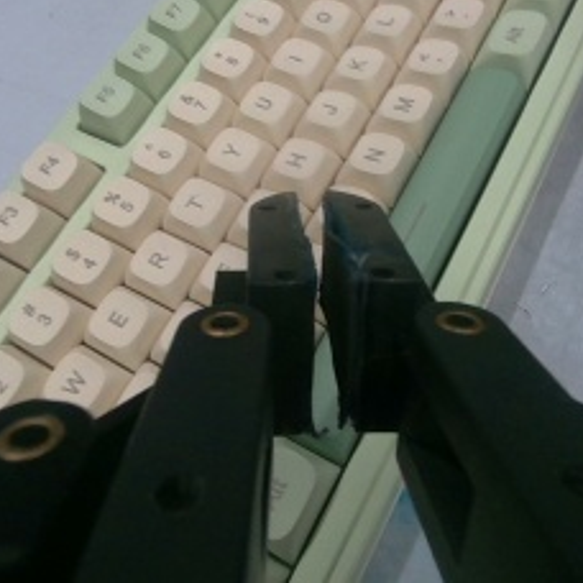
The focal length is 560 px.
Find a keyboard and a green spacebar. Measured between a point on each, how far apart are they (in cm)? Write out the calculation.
Keyboard: at (382, 85), depth ≈ 16.4 cm
Green spacebar: at (438, 203), depth ≈ 14.1 cm
Difference in the image plane ≈ 3.9 cm
Depth difference = 16.4 - 14.1 = 2.3 cm
Total distance = √(difference in the image plane² + depth difference²) = √(3.9² + 2.3²) = 4.5 cm
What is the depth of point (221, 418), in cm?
6.1
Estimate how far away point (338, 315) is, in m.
0.092
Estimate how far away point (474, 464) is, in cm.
6.0
